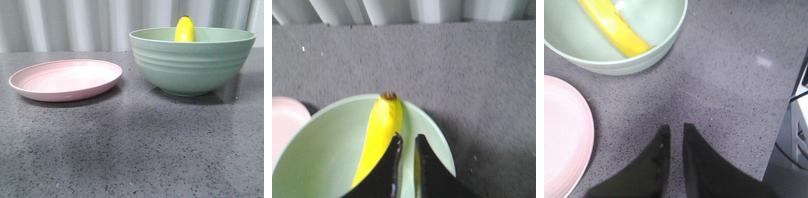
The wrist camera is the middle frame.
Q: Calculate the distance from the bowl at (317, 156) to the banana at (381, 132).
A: Around 10.4 centimetres
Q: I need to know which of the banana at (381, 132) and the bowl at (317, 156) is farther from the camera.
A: The bowl
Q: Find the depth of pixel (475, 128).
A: Around 30.6 centimetres
